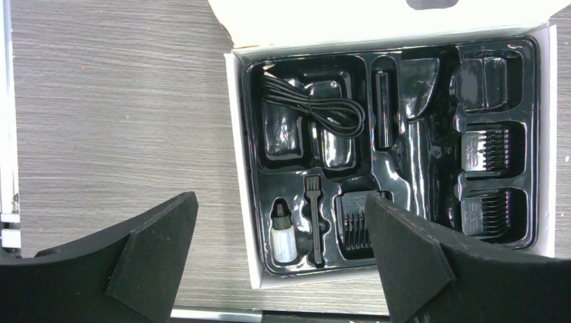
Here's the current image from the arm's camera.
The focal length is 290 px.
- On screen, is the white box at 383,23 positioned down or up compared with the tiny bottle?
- Up.
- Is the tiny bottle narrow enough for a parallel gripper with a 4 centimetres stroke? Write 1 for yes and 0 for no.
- 1
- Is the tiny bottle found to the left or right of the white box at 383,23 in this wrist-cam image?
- Left.
